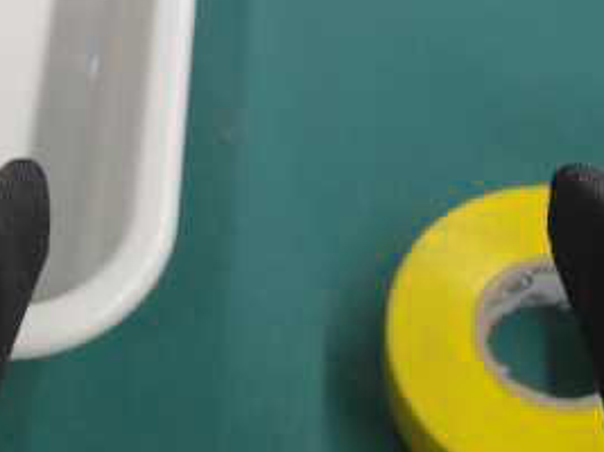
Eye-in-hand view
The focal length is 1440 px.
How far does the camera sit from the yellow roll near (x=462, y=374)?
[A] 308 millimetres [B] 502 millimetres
A
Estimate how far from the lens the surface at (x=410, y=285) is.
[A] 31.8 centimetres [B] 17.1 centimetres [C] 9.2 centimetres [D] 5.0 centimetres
A
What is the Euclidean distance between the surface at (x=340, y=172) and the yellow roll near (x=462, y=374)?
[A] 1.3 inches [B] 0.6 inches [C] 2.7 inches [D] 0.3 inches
C
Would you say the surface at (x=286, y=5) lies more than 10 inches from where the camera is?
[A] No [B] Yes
B
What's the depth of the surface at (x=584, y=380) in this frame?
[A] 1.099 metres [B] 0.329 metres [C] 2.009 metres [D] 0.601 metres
B
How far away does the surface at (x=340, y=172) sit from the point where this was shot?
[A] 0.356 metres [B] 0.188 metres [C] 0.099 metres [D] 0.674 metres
A
